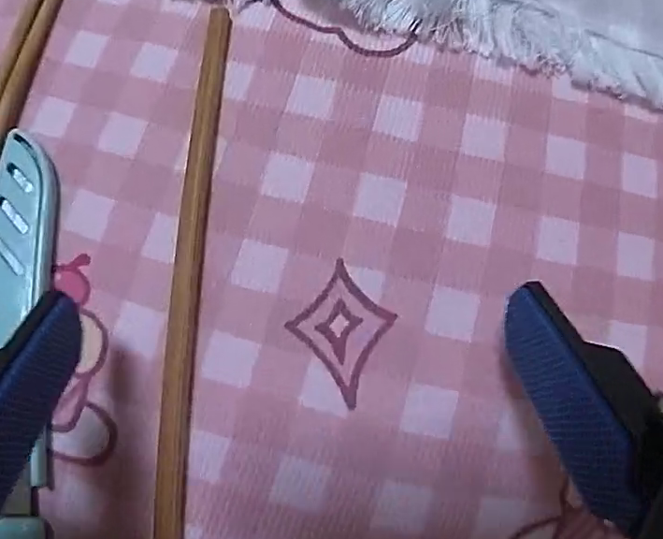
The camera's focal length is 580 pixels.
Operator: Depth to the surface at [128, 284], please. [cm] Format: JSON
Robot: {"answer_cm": 14.2}
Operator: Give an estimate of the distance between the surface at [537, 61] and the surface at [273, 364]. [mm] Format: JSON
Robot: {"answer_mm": 112}
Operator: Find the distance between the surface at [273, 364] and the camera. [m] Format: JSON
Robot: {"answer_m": 0.138}
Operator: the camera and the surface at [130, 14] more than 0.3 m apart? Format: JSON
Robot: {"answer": false}
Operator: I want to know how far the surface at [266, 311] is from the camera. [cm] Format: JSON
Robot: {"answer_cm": 14.1}
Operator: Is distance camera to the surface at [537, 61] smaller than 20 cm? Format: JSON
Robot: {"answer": true}
